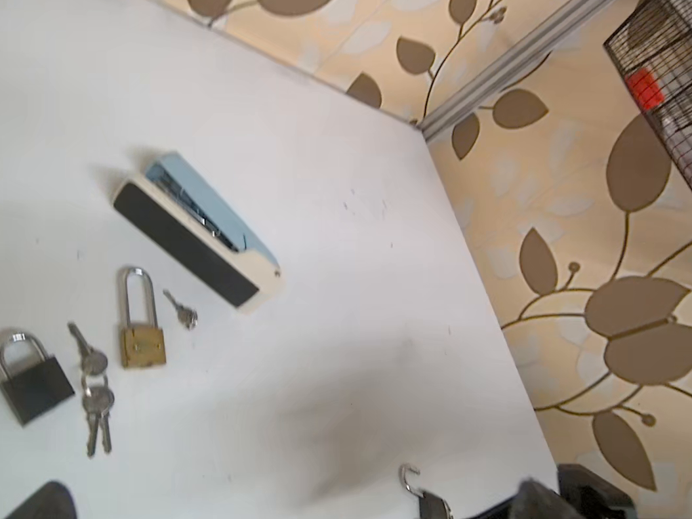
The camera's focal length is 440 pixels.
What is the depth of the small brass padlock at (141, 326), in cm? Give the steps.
Physical span ≈ 7.7 cm
Edges: (137, 267), (144, 366)
Span in the image = √((144 - 137)² + (366 - 267)²) = 99 px
Depth = focal length × physical span / span in the image = 440 × 7.7 / 99 = 34.2 cm
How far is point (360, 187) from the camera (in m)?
0.64
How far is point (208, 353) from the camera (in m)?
0.36
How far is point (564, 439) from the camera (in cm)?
72.5
